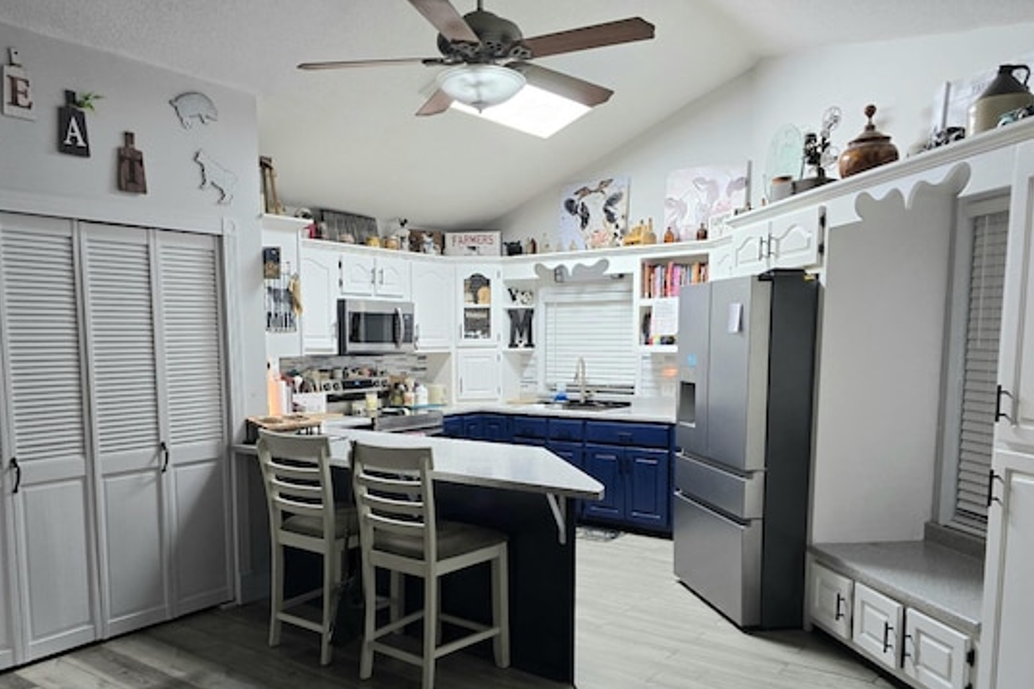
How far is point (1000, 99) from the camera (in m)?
2.770
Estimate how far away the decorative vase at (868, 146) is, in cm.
346.9
